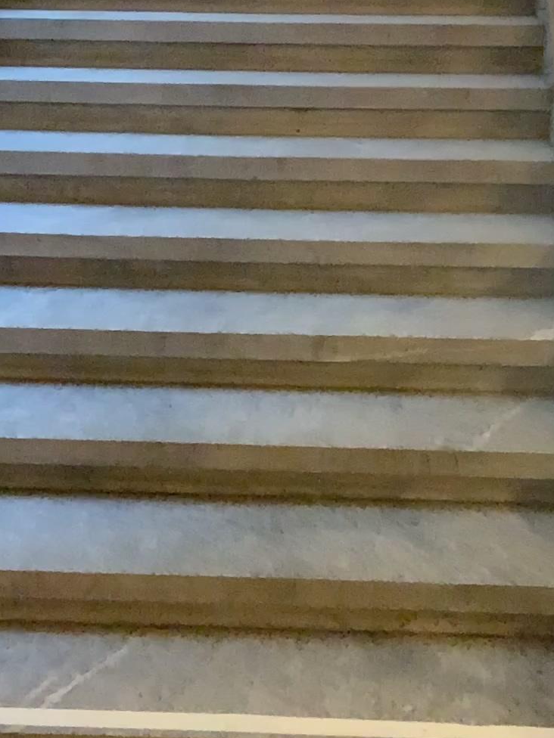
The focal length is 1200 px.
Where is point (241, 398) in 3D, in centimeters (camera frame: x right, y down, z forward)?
(-8, 7, 283)

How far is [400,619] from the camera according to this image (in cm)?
243

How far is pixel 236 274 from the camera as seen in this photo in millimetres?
3197

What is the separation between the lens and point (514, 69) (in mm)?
3843

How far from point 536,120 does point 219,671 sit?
6.73 feet

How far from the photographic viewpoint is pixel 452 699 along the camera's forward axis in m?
2.23

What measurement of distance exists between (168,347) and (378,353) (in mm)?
514

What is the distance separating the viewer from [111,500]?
268 cm

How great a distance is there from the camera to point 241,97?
379cm

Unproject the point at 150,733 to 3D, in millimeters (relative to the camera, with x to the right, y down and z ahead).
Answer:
(-229, 664, 2177)

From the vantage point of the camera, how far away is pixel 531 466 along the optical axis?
103 inches

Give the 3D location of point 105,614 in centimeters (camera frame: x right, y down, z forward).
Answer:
(-35, 50, 247)

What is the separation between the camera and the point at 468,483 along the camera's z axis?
2.63 m

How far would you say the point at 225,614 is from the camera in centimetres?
245
